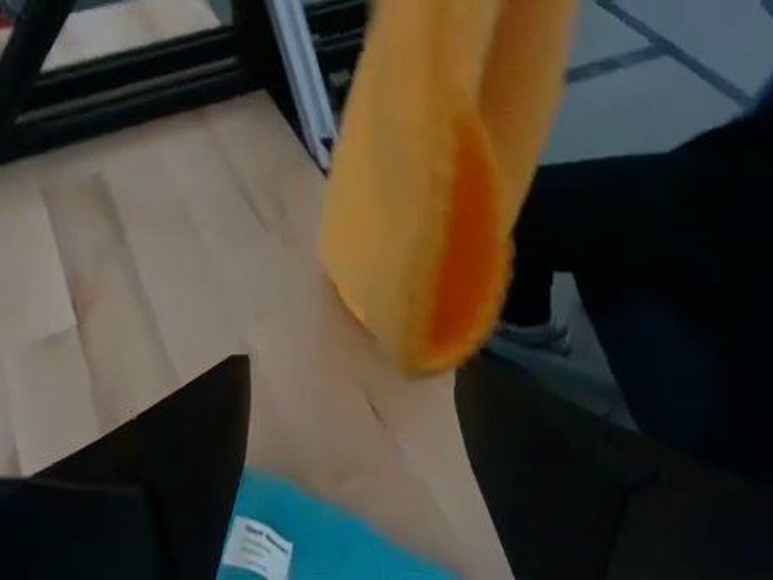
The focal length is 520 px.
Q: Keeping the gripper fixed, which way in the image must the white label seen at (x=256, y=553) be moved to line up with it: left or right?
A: right
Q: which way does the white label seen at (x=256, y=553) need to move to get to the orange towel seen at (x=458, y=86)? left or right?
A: right
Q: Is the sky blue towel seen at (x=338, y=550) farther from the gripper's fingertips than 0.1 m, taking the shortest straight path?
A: yes
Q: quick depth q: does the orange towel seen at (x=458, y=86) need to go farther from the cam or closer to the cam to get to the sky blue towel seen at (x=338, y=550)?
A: farther
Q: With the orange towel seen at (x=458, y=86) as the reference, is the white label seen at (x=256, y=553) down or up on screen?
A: down
